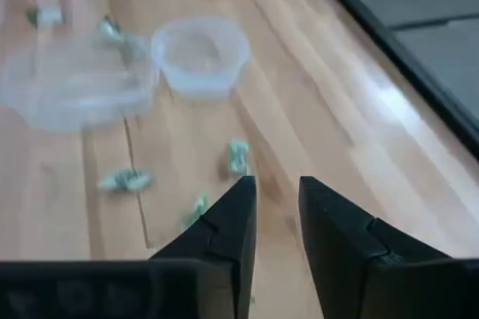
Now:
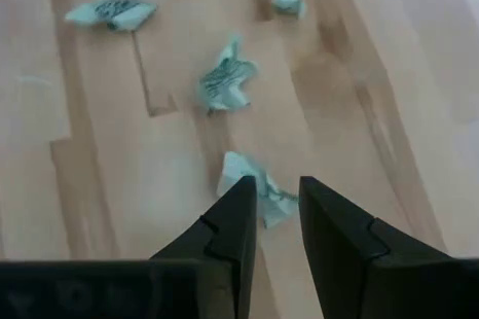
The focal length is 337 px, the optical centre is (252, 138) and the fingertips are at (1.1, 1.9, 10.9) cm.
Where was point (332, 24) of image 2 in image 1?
[268, 180]
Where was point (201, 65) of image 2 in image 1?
[183, 212]
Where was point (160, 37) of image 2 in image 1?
[156, 196]
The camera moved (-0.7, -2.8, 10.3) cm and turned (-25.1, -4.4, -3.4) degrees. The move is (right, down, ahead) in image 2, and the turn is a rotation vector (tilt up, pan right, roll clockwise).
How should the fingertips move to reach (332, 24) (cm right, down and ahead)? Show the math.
In image 1: (268, 180)
Lens distortion: small
With the camera's turn undone = (268, 180) rotated by (25.1, 4.4, 3.4) degrees = (298, 30)
Shift in x = 298 - 332 = -34 px
Pixels from centre = 298 - 252 = 46 px
Depth = (focal length * move right - pixels from centre * move ahead) / shift = (337 * (-0.7) - 46 * 10.3) / (-34) = (-235.9 - 473.8) / (-34) = -709.7 / (-34) = 20.9 cm
Right of the camera = (x - centre x) * depth / focal length = (332 - 252) * 20.9 / 337 = 5.0 cm
Down from the camera = (y - centre y) * depth / focal length = (24 - 138) * 20.9 / 337 = -7.1 cm
From the fingertips = (right, down, depth) - fingertips = (5.0, -7.1, 20.9) - (1.1, 1.9, 10.9) = (3.9, -9.0, 10.0) cm
Would the fingertips close on that exact spot? no
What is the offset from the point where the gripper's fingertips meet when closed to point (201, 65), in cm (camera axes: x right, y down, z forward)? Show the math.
In image 1: (183, 212)
Lens distortion: small
With the camera's turn undone = (183, 212) rotated by (25.1, 4.4, 3.4) degrees = (210, 59)
Shift in x = 210 - 201 = 9 px, too small to triangulate
Estimated depth ≈ 20.2 cm
Right of the camera = (x - centre x) * depth / focal length = (201 - 252) * 20.2 / 337 = -3.1 cm
Down from the camera = (y - centre y) * depth / focal length = (65 - 138) * 20.2 / 337 = -4.4 cm
From the fingertips = (right, down, depth) - fingertips = (-3.1, -4.4, 20.2) - (1.1, 1.9, 10.9) = (-4.2, -6.3, 9.3) cm
Would the fingertips close on that exact spot? no
